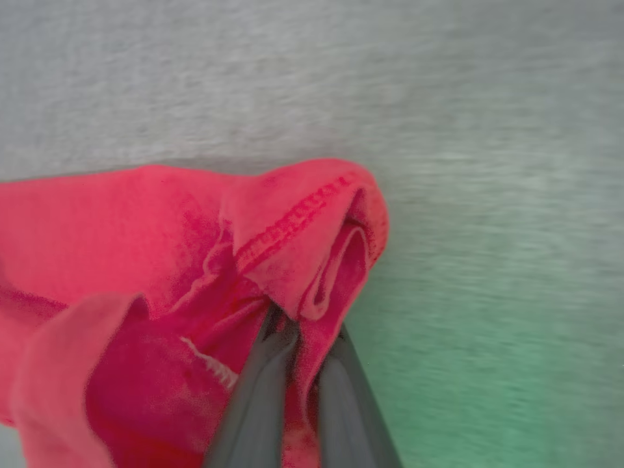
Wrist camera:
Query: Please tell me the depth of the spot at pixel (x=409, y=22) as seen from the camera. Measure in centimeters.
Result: about 9.2 cm
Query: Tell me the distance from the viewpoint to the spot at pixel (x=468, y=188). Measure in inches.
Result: about 3.6 in
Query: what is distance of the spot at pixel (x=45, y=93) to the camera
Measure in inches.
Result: about 4.8 in
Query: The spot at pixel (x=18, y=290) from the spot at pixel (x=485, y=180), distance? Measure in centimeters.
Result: about 20.1 cm
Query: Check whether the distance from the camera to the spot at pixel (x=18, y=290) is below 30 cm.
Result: yes
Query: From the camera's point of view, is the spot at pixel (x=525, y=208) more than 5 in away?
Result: no
